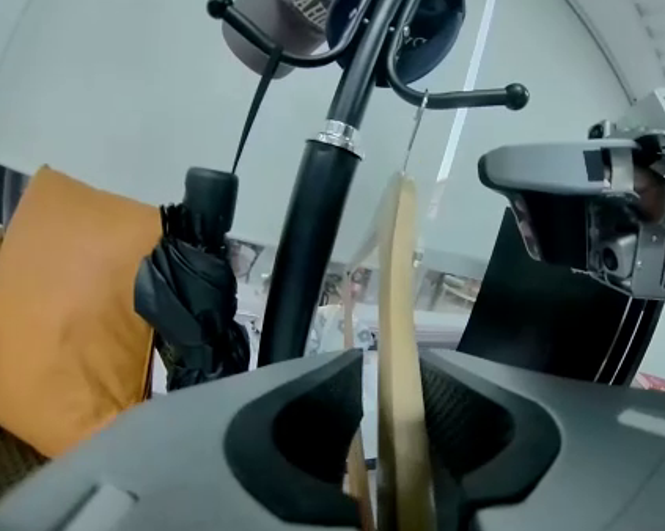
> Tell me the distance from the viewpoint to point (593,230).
The z-distance from the camera to point (593,230) is 11.5 centimeters.
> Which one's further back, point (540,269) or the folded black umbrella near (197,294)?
Comparing how far point (540,269) and the folded black umbrella near (197,294) are from the camera, the farther is point (540,269).
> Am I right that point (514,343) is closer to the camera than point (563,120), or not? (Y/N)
Y
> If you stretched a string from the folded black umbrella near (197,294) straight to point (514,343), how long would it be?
Straight-line distance, the folded black umbrella near (197,294) to point (514,343): 61.8 centimeters.
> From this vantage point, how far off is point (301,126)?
The camera sees point (301,126) at a depth of 56.7 centimeters.
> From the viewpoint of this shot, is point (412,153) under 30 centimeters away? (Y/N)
N
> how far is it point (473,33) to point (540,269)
The estimated distance from point (540,269) to point (473,33) is 87.2 centimeters.
